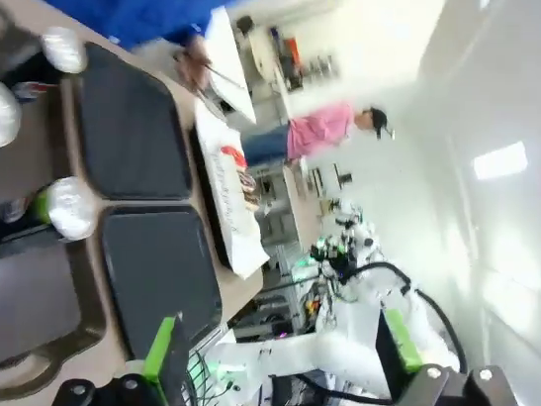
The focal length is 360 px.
### What depth does the camera see the surface at <436, 74> at?
Around 408.7 centimeters.

### What depth does the camera see the surface at <16, 323> at?
Around 27.6 centimeters.

### What depth does the camera see the surface at <189, 195> at?
Around 76.7 centimeters.

### What depth does the camera see the surface at <27, 60> at?
Around 26.1 centimeters.

### What depth does the camera see the surface at <383, 15> at?
Around 459.8 centimeters.

